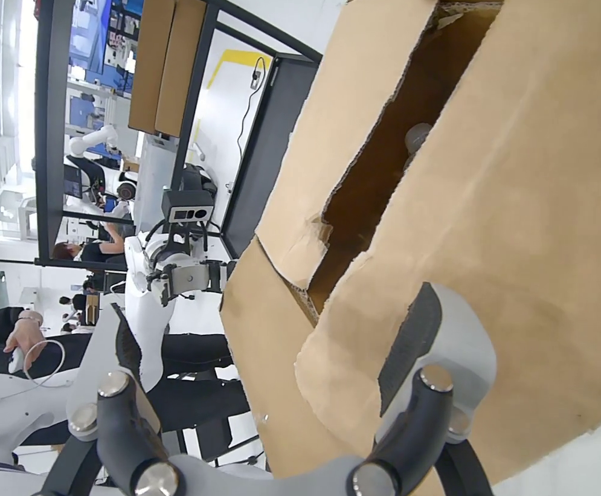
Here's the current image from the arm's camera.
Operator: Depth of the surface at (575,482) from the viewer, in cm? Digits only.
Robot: 21.6
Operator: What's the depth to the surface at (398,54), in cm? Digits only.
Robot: 21.1
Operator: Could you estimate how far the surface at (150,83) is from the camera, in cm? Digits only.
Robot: 70.5
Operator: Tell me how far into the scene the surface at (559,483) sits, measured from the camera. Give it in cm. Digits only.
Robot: 22.5
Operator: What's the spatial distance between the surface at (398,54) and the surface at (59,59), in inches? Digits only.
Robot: 32.1
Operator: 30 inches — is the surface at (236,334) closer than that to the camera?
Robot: Yes
